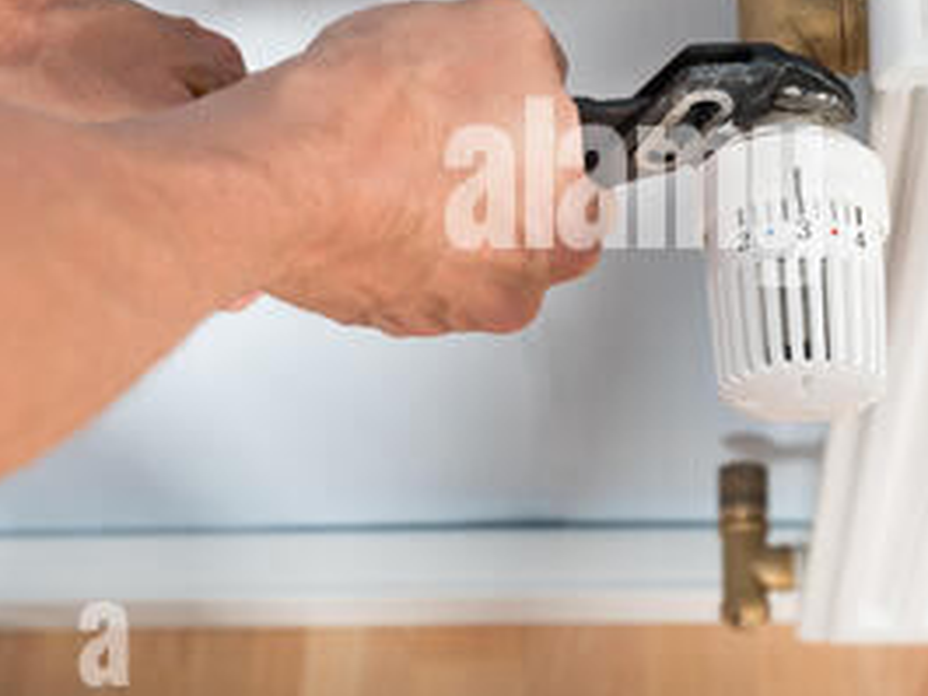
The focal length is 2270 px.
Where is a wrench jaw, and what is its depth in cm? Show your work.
Location: (709, 106)
Edges: (586, 148), (835, 75)
Size in pixels = √((835 − 586)² + (148 − 75)²) = 259 px
True size ≈ 7.0 cm
Depth = focal length × true size / size in pixels = 2270 × 7.0 / 259 = 61.4 cm
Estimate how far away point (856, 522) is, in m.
0.87
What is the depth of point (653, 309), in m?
0.86
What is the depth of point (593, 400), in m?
0.94
